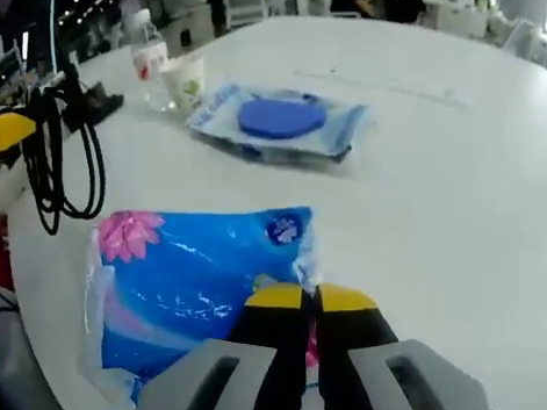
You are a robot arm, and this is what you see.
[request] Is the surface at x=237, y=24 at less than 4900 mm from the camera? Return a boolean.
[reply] true
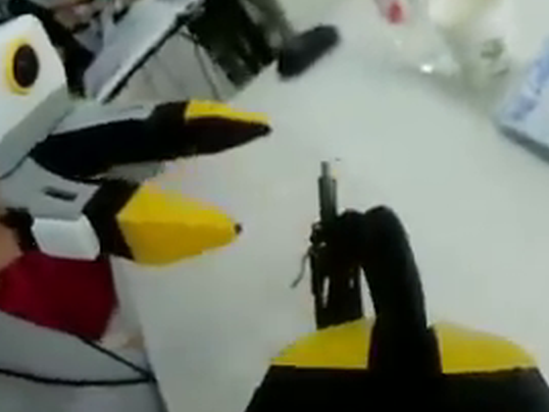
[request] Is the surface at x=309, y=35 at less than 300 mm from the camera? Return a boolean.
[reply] false
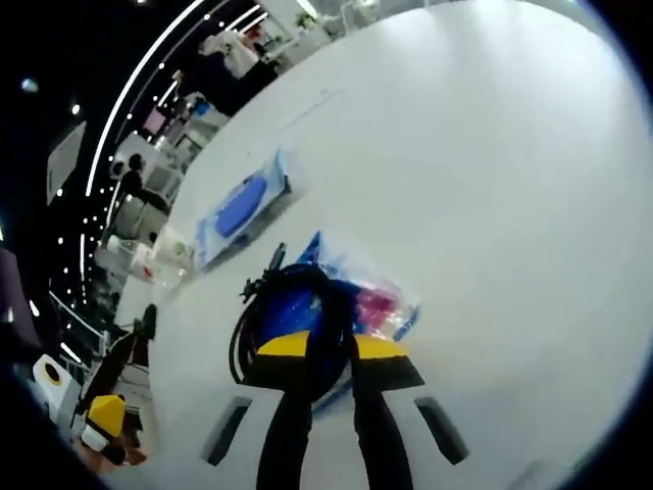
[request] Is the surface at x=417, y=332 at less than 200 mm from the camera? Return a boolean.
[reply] true
